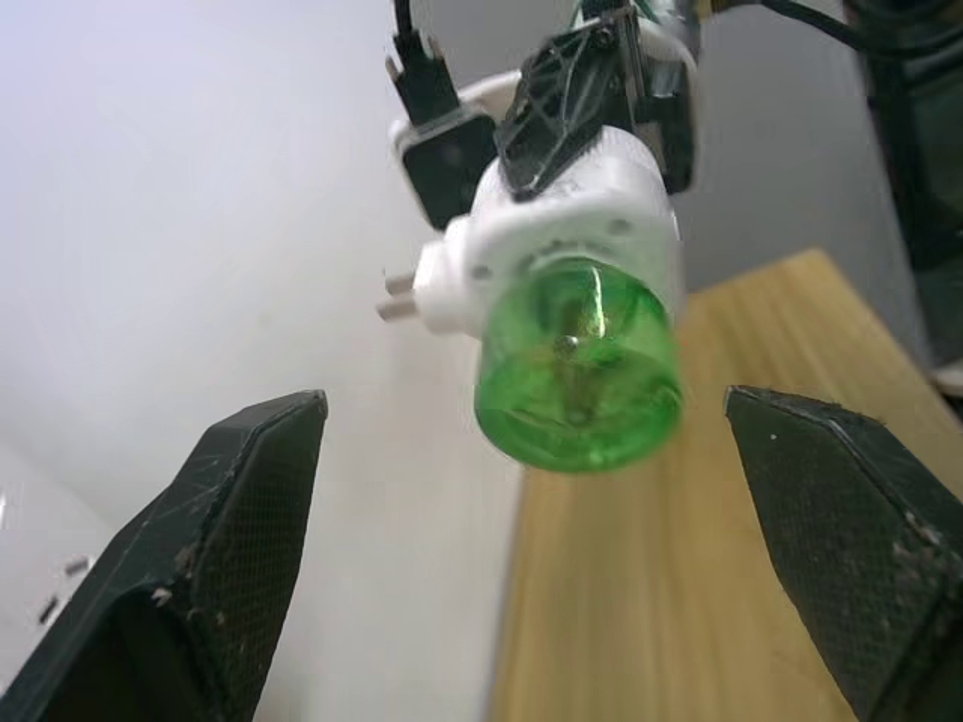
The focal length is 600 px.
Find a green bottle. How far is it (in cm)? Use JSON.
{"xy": [574, 420], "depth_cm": 14.1}
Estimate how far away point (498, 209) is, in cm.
14.6
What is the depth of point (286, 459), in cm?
8.2
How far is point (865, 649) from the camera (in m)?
0.067
